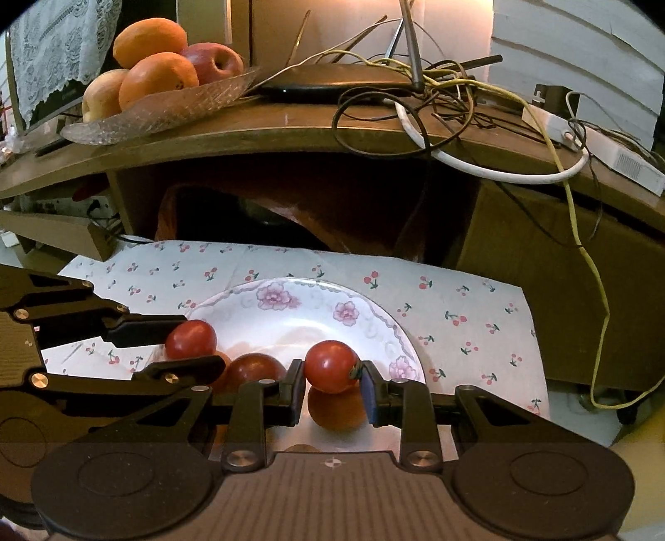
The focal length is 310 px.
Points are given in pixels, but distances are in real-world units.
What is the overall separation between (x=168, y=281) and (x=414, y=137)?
10.30 inches

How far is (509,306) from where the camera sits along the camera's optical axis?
0.241 metres

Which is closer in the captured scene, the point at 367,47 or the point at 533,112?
the point at 533,112

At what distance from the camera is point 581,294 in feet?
0.770

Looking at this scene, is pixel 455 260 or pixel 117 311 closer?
pixel 117 311

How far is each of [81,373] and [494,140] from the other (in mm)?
412

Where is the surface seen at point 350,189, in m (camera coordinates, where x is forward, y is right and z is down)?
(0.340, 0.018, -0.118)

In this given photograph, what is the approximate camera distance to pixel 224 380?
16.4cm

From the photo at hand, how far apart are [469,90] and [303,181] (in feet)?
0.670

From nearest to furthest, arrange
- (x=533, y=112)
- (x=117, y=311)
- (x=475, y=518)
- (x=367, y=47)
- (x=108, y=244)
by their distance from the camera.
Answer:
(x=475, y=518) < (x=117, y=311) < (x=533, y=112) < (x=108, y=244) < (x=367, y=47)

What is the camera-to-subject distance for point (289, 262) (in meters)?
0.289

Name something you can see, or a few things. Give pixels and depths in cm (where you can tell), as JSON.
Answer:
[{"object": "cherry-print cloth", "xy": [457, 312], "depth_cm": 23.9}, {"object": "glass bowl", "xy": [166, 112]}, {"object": "white floral plate", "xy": [291, 316], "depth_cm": 22.7}, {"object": "wooden shelf", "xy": [291, 129], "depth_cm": 21.2}]

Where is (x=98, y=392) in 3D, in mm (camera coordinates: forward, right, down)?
(82, -85, 36)

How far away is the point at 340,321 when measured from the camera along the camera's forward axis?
21.7 cm

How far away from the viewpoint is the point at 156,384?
0.106 meters

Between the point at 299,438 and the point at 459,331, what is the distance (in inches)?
5.62

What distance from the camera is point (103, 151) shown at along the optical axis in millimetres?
237

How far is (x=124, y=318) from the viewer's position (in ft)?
0.432
